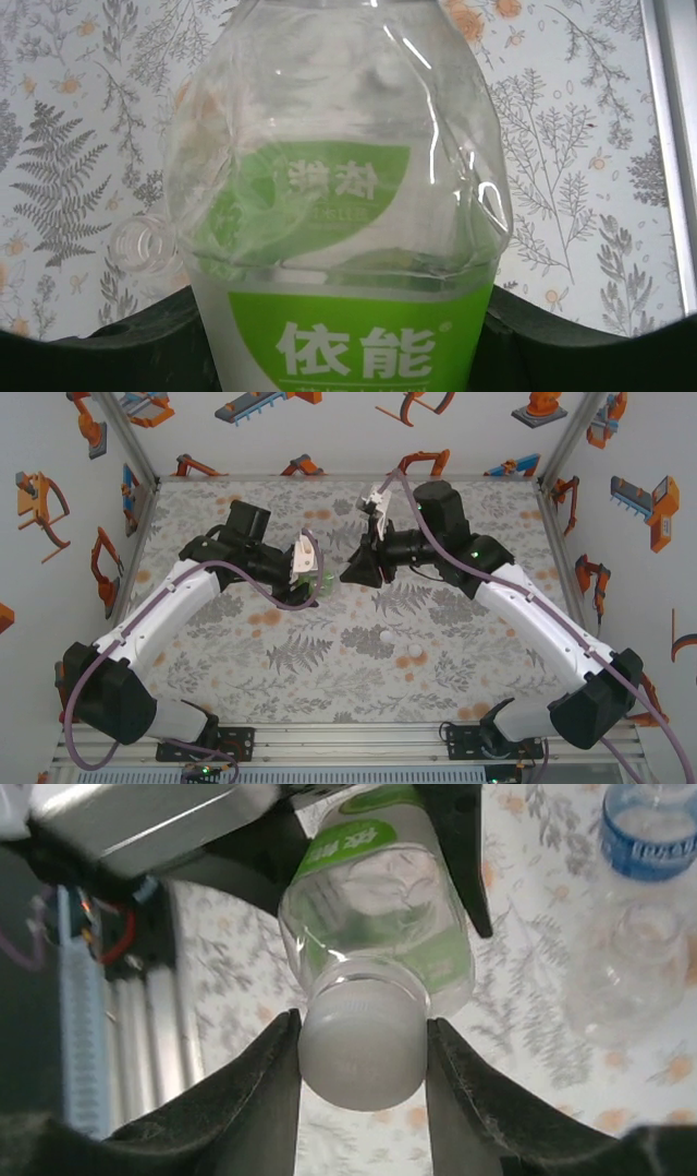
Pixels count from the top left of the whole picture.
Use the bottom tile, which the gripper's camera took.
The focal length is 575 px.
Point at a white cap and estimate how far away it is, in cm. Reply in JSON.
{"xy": [362, 1061], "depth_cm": 13.5}
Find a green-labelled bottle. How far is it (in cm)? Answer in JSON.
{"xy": [377, 920], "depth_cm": 16.6}
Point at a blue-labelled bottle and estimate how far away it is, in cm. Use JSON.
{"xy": [658, 803], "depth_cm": 31.2}
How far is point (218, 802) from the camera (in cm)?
10.9
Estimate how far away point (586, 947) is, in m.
0.403
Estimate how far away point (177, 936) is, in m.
0.527
